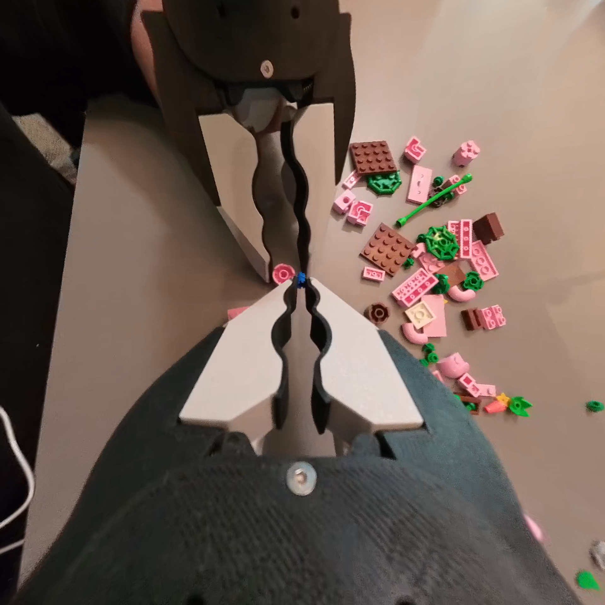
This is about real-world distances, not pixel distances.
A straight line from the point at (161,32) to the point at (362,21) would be 23cm long.
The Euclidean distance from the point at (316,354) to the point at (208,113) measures 15cm.
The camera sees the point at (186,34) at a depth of 10cm.
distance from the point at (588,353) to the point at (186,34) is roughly 33cm
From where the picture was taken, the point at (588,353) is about 20cm away.
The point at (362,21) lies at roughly 24cm from the camera.
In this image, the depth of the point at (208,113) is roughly 12cm.
